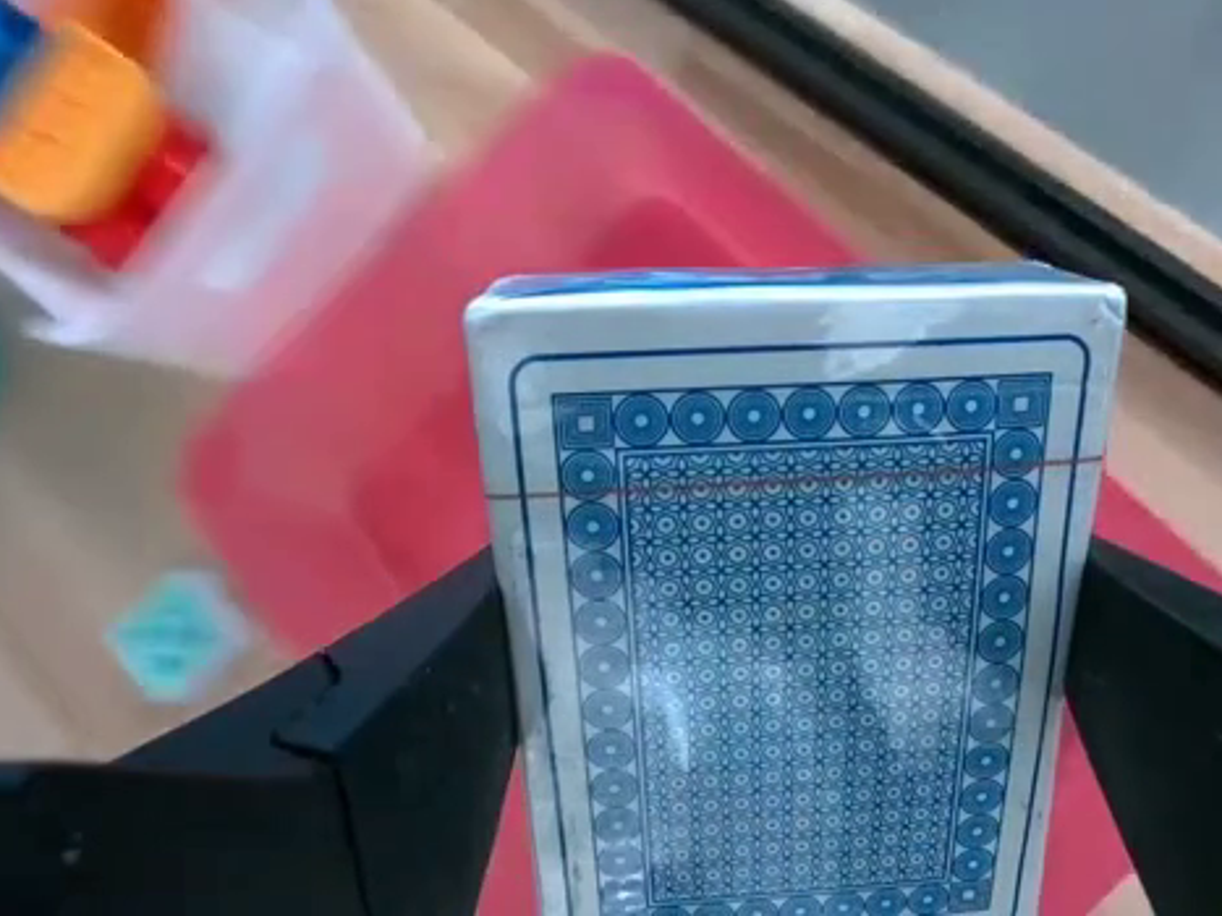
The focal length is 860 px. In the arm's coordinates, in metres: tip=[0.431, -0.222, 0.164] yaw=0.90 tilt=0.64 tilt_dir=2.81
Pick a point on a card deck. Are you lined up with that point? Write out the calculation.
Card deck: pixel (796, 590)
Spot straight below the gripper: (809, 584)
Error right in the picture ≈ 0.001 m
Error up in the picture ≈ -0.002 m
Picture right, in the arm's axes = (cos(yaw), sin(yaw)) = (cos(0.90), sin(0.90)) = (0.622, 0.783)
Picture up, in the arm's axes = (-sin(yaw), cos(yaw)) = (-0.783, 0.622)
Move = error right · picture right + error up · picture up = 0.001 · (0.622, 0.783) + (-0.002) · (-0.783, 0.622) = (0.002, 0.000) m
New position = tip + move = (0.431, -0.222) + (0.002, 0.000) = (0.433, -0.222) m
Distance to move = √(0.002² + 0.000²) = 0.002 m
Lined up (within 0.02 m)? 0.002 < 0.02, so yes
